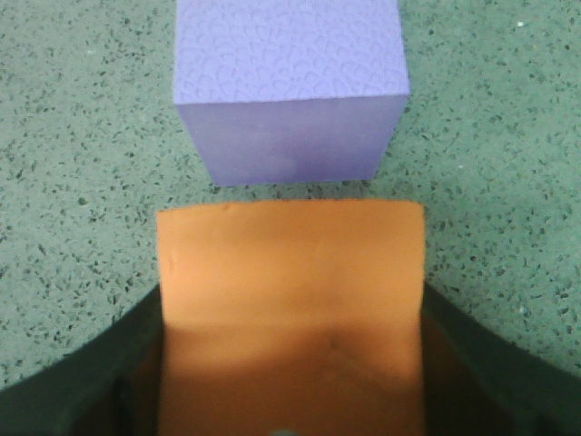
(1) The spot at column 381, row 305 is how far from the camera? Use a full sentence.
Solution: In this image, the depth of the spot at column 381, row 305 is roughly 9.2 cm.
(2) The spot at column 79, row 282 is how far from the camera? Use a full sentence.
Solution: In this image, the depth of the spot at column 79, row 282 is roughly 15.8 cm.
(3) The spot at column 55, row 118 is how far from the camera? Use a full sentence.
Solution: In this image, the depth of the spot at column 55, row 118 is roughly 18.0 cm.
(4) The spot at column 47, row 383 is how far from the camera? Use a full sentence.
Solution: In this image, the depth of the spot at column 47, row 383 is roughly 6.8 cm.
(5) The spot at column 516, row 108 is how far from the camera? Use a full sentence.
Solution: In this image, the depth of the spot at column 516, row 108 is roughly 17.6 cm.
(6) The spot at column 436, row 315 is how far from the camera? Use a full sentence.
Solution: In this image, the depth of the spot at column 436, row 315 is roughly 9.0 cm.
